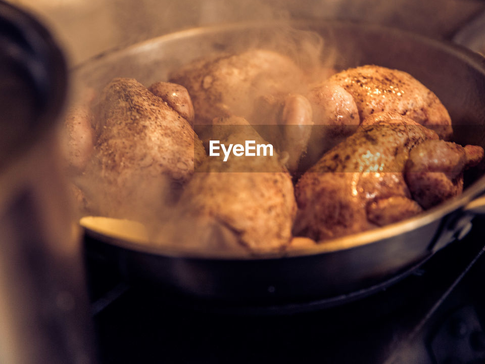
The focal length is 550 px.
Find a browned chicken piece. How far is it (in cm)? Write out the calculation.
Pixel: (379, 177)
Edge pixels: (299, 210), (477, 146)
Apparent size = sqrt((477 - 299)**2 + (210 - 146)**2) = 189 px
Real size ~ 12.7 cm
Depth = focal length * real size / apparent size = 550 * 12.7 / 189 = 37.0 cm
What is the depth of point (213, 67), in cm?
46.8
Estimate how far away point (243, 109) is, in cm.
46.2
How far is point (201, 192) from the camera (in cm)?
34.3
